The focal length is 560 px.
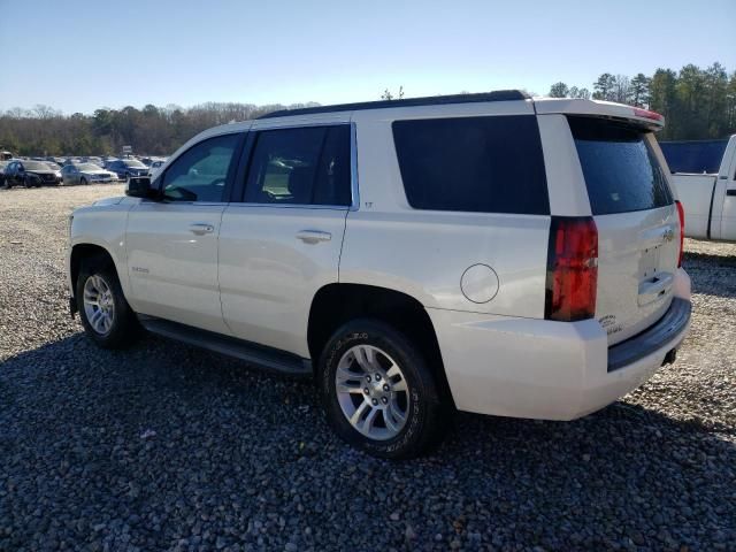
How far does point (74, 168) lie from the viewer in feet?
122

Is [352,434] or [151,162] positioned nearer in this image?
[352,434]

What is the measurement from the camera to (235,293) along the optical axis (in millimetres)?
3775

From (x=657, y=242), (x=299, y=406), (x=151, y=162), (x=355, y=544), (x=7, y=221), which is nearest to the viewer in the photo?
(x=355, y=544)

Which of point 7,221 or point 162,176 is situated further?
point 7,221

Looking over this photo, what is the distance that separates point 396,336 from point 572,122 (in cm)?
139

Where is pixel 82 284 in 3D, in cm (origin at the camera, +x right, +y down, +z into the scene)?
(-260, 8, 510)

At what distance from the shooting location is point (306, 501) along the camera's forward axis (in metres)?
2.85

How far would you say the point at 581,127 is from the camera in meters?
2.76

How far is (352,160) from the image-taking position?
3.30m

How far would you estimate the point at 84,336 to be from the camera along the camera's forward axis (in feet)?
17.9

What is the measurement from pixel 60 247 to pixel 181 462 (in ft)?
32.7

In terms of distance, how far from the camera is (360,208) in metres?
3.17

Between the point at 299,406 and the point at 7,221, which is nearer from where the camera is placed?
the point at 299,406

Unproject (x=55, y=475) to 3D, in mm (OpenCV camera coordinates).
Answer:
(-1732, 1107, 3115)

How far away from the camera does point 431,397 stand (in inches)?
116

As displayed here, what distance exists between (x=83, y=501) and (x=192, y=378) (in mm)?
1557

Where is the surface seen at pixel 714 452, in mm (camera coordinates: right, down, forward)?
(1981, 1008, 3209)

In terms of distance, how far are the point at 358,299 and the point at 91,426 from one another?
1975mm

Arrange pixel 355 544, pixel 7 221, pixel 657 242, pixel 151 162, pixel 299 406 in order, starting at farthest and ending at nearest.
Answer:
pixel 151 162, pixel 7 221, pixel 299 406, pixel 657 242, pixel 355 544

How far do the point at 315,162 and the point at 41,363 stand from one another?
311cm

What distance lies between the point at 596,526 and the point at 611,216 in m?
1.46

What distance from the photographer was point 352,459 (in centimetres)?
323
